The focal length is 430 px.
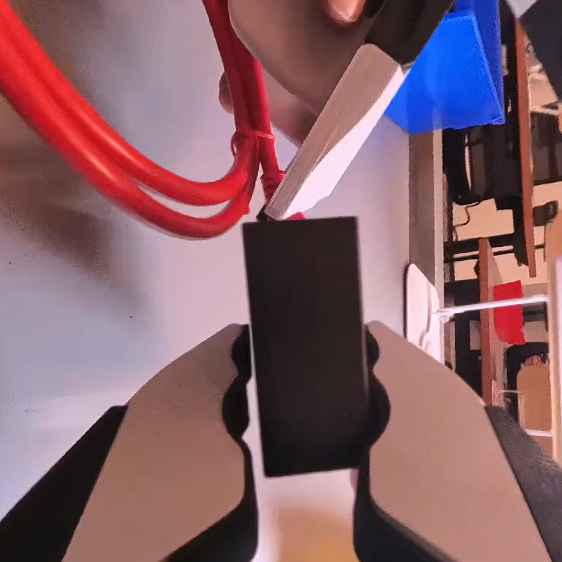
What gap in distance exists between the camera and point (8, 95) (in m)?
0.082

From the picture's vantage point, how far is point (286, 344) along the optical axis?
0.282 feet

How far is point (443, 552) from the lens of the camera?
0.057m

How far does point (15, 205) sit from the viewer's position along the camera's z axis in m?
0.133

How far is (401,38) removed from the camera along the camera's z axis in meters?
0.134

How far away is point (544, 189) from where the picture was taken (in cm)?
403.4

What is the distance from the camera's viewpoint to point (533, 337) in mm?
2568

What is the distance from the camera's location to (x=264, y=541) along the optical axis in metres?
0.202
